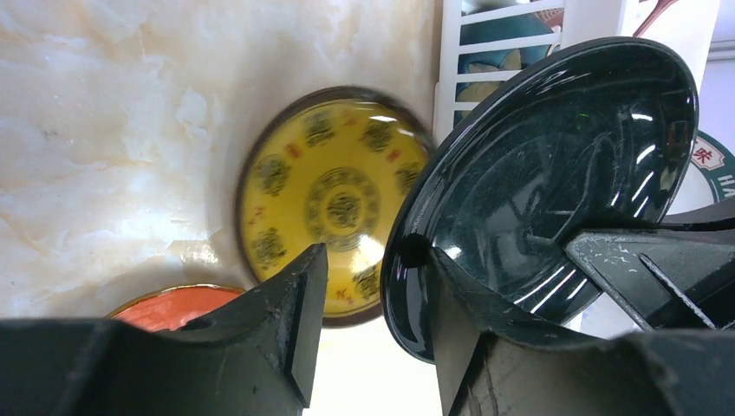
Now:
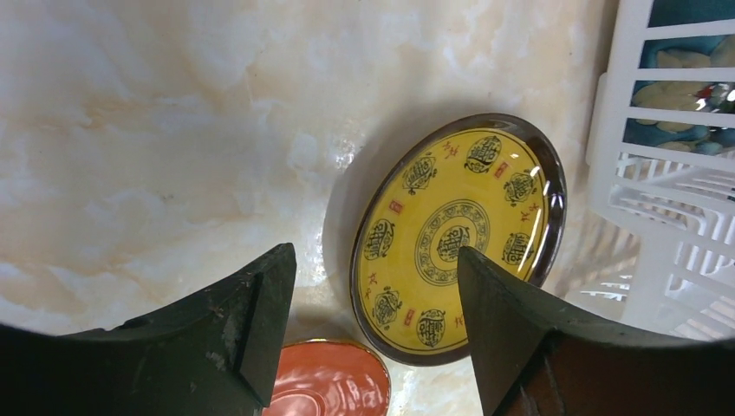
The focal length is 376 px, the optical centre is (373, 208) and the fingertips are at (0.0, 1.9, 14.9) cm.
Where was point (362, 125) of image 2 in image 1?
[246, 93]
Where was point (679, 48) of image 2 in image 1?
[481, 63]
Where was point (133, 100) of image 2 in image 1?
[18, 32]
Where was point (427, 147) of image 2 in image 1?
[303, 115]
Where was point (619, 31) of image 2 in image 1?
[443, 48]
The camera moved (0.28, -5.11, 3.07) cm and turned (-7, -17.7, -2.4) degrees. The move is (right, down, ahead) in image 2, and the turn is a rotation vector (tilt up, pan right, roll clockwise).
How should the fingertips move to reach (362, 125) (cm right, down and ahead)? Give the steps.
Same point in image 1: (246, 93)
Lens distortion: small
With the camera's turn undone = (246, 93) rotated by (7, 17.7, 2.4) degrees = (370, 45)
Shift in y = 45 - 125 = -80 px
Pixels from centre = 45 - 208 = -163 px
Depth = (focal length * move down - pixels from centre * move ahead) / shift = (376 * (-5.11) - (-163) * 3.07) / (-80) = (-1921.36 - (-500.41)) / (-80) = -1420.95 / (-80) = 17.8 cm
Right of the camera = (x - centre x) * depth / focal length = (362 - 373) * 17.8 / 376 = -0.5 cm
Down from the camera = (y - centre y) * depth / focal length = (125 - 208) * 17.8 / 376 = -3.9 cm
Offset = (right, down, depth) - fingertips = (-0.5, -3.9, 17.8) - (0.0, 1.9, 14.9) = (-0.5, -5.8, 2.9) cm
Between the fingers? no
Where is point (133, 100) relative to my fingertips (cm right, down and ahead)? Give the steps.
Same point in image 1: (18, 32)
Lens distortion: small
With the camera's turn undone = (18, 32) rotated by (7, 17.7, 2.4) degrees = (186, 4)
Shift in y = 4 - 100 = -96 px
Pixels from centre = 4 - 208 = -204 px
Depth = (focal length * move down - pixels from centre * move ahead) / shift = (376 * (-5.11) - (-204) * 3.07) / (-96) = (-1921.36 - (-626.28)) / (-96) = -1295.08 / (-96) = 13.5 cm
Right of the camera ~ -8.8 cm
Down from the camera ~ -3.9 cm
Offset = (right, down, depth) - fingertips = (-8.8, -3.9, 13.5) - (0.0, 1.9, 14.9) = (-8.8, -5.8, -1.4) cm
Between the fingers? no
